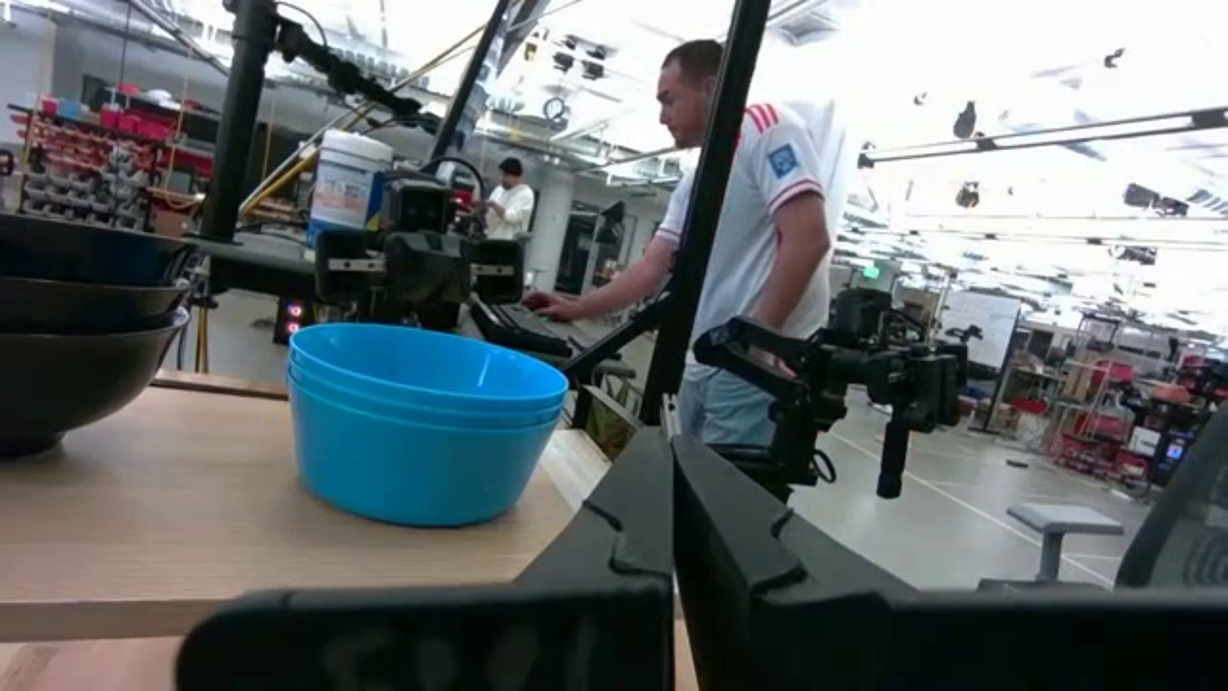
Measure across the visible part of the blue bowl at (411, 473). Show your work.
Actual size ≈ 10.2 cm
Edges: (295, 443), (526, 482)
Apparent size = √((526 − 295)² + (482 − 443)²) = 234 px
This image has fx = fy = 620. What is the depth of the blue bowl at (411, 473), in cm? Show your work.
Distance = focal length × actual size ÷ apparent size = 620 × 10.2 ÷ 234 = 27.0 cm
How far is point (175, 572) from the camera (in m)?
0.19
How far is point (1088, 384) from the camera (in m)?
4.15
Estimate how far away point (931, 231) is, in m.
4.39
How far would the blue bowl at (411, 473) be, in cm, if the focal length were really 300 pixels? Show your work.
Distance = focal length × actual size ÷ apparent size = 300 × 10.2 ÷ 234 = 13.1 cm
